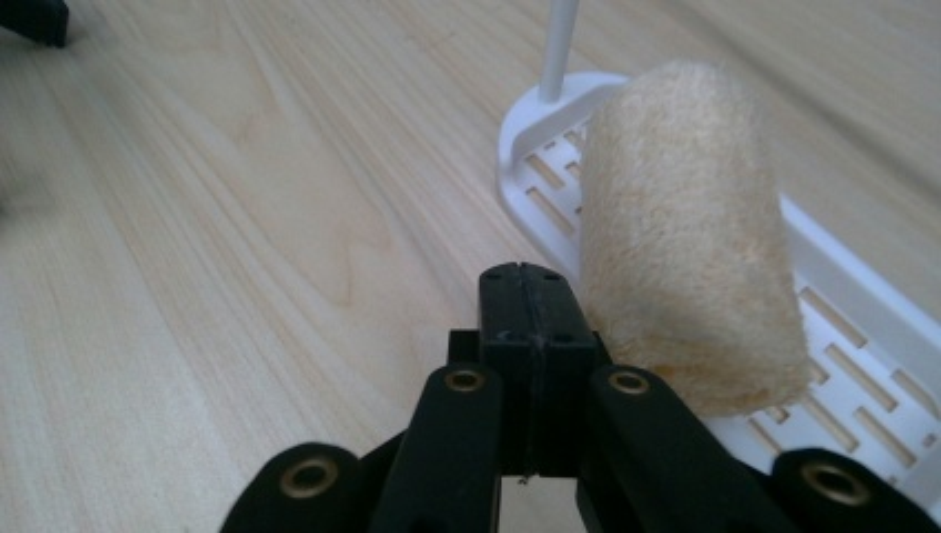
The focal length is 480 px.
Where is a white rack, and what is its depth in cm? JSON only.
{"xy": [855, 323], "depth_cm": 14.3}
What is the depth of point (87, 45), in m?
0.204
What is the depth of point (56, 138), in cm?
18.2
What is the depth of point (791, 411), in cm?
13.3
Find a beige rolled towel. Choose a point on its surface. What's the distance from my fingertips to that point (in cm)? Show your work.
Where the fingertips would meet: at (507, 294), depth ≈ 11.2 cm
Beige rolled towel: at (691, 234), depth ≈ 10.7 cm
Ahead = object depth - fingertip depth = 10.7 - 11.2 = -0.5 cm
Right of the fingertips ≈ 4.0 cm
Down from the fingertips ≈ -1.4 cm
Total distance = √(ahead² + right² + down²) = √((-0.5)² + 4.0² + (-1.4)²) = 4.3 cm
